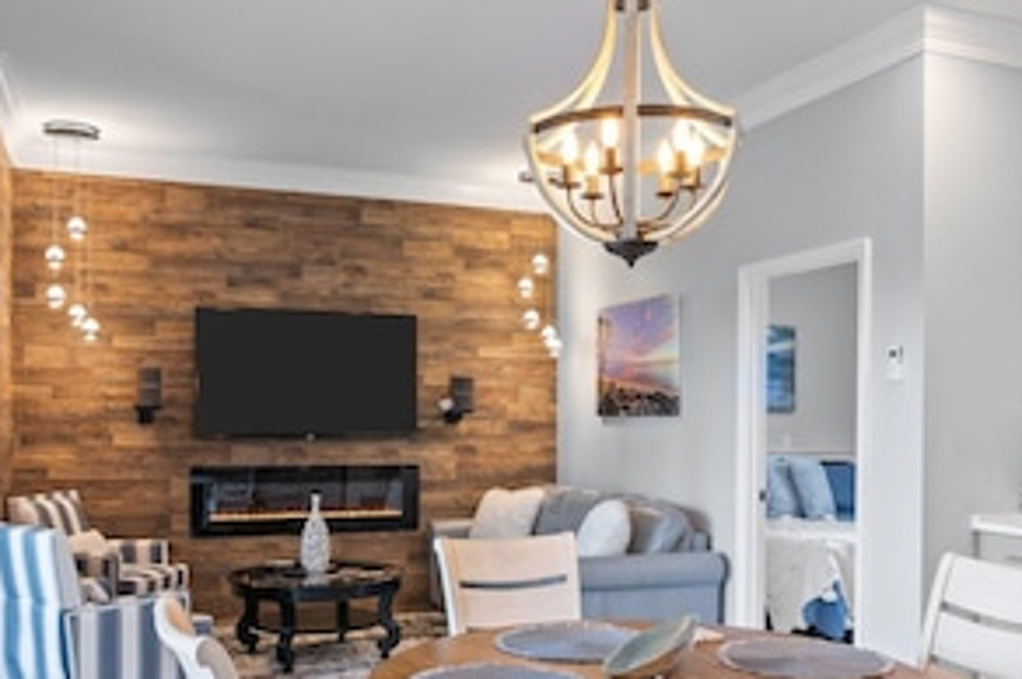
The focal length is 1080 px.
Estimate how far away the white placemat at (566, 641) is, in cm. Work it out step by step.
Edges: (496, 636), (632, 636)
Physical size ≈ 30.5 cm
Apparent size = 632 − 496 = 136 px
Depth = focal length × physical size / apparent size = 1080 × 30.5 / 136 = 242.2 cm
